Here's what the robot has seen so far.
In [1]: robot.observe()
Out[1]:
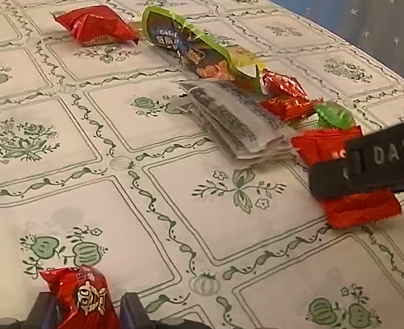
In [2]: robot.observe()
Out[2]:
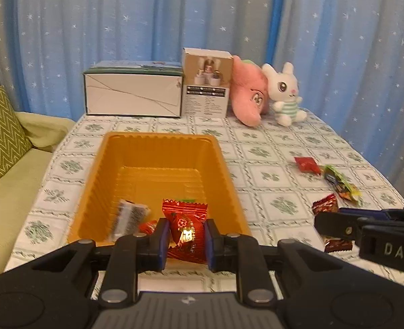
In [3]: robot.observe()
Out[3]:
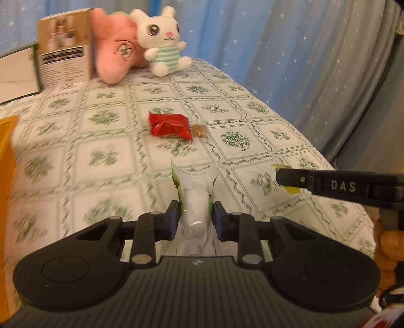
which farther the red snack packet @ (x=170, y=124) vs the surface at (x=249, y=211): the red snack packet @ (x=170, y=124)
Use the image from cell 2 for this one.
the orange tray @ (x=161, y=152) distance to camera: 0.474 m
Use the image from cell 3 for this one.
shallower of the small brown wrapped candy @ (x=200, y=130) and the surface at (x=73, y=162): the surface at (x=73, y=162)
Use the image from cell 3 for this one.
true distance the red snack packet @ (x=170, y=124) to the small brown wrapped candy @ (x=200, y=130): 0.052 m
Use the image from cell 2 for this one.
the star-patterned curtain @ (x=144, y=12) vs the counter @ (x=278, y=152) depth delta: 0.245 m
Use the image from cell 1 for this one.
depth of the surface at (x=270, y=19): 0.459 m
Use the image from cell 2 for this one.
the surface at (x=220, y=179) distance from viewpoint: 0.388 m
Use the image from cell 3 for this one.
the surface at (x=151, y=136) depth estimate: 0.262 m
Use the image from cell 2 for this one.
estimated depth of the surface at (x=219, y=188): 0.388 m
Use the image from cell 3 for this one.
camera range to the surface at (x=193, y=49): 0.598 m
